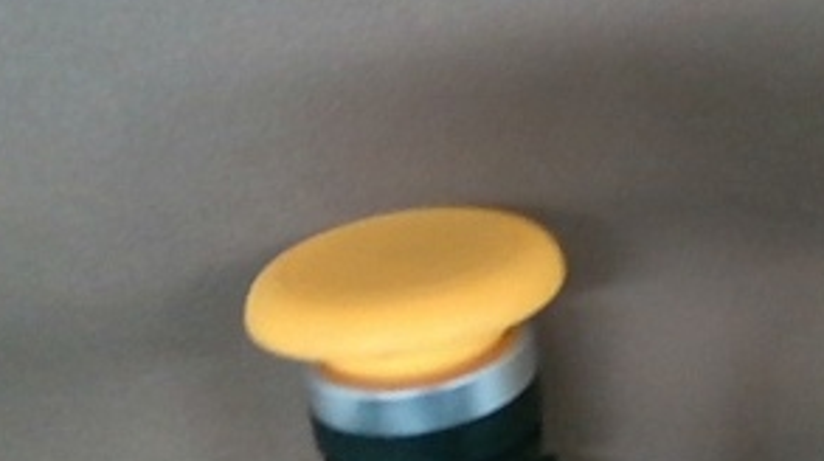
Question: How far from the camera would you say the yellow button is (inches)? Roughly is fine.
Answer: ~5 in

